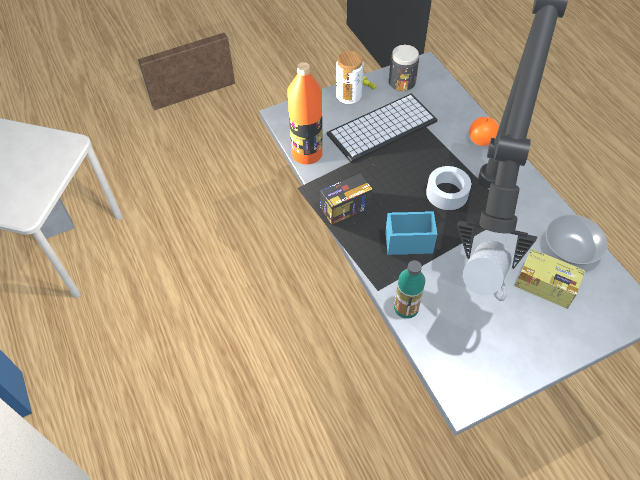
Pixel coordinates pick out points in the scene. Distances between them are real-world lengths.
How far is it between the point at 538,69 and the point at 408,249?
55.8 centimetres

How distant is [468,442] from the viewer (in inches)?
84.43

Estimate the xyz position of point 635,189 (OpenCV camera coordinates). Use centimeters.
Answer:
(133.3, -21.3, 274.0)

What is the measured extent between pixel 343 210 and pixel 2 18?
2.725 metres

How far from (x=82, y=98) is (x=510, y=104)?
2267 mm

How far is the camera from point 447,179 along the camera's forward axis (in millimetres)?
1759

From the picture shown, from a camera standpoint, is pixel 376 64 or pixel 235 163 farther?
pixel 376 64

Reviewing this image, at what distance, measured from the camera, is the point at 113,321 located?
2.415 m

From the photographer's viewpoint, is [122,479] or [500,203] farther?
[122,479]

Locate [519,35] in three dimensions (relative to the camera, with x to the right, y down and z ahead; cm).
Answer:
(102.1, -104.6, 331.8)

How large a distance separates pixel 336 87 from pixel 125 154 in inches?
52.23

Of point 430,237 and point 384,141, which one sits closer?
point 430,237

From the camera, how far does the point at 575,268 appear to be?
153.1cm

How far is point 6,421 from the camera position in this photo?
150.5 cm

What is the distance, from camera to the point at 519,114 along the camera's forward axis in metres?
1.226

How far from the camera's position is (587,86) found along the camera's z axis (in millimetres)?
3099

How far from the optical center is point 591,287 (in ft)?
5.183

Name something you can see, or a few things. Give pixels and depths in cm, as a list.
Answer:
- box [346,198]: 164.7 cm
- bin [411,240]: 159.0 cm
